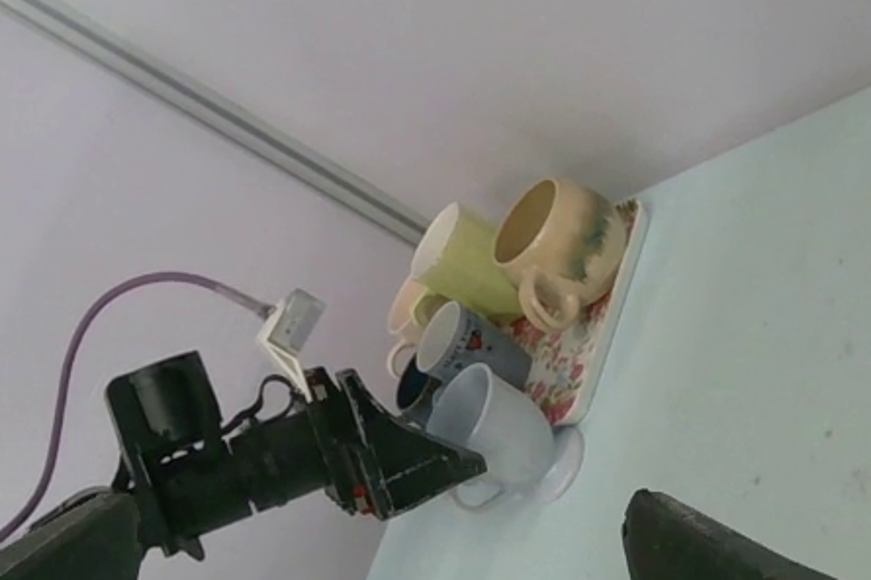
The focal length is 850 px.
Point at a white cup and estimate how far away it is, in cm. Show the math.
Location: (484, 418)
Edges: (434, 407), (558, 496)
Apparent span = √((558 - 434)² + (496 - 407)²) = 153 px
Physical span ≈ 11.9 cm
Depth = focal length × physical span / apparent span = 850 × 11.9 / 153 = 66.1 cm
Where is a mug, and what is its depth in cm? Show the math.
Location: (558, 243)
Edges: (517, 291), (607, 201)
Apparent span = √((607 - 517)² + (291 - 201)²) = 127 px
Physical span ≈ 10.1 cm
Depth = focal length × physical span / apparent span = 850 × 10.1 / 127 = 67.6 cm
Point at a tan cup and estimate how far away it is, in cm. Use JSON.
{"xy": [415, 306], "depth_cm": 81.2}
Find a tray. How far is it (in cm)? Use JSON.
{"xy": [570, 351], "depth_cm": 71.3}
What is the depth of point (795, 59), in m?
0.553
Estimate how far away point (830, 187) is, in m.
0.524
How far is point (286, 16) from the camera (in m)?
0.731
